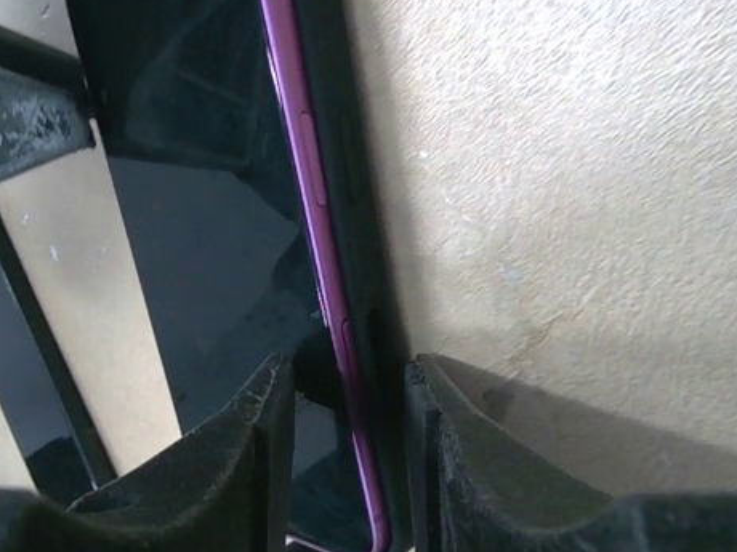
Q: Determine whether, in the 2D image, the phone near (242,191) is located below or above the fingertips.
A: above
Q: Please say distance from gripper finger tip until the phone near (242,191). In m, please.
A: 0.044 m
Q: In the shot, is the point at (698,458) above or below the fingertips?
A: below
